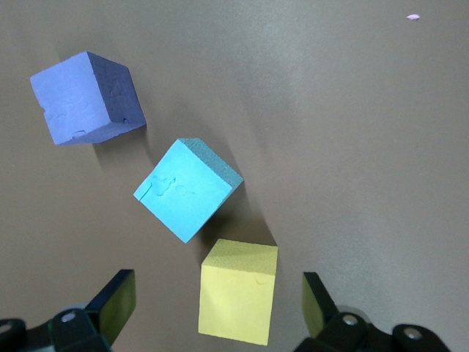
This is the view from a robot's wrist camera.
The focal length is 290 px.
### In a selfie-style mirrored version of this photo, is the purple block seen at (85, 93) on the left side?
no

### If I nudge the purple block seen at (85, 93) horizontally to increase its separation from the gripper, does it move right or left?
left

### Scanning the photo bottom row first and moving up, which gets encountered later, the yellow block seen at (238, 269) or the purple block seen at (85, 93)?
the purple block

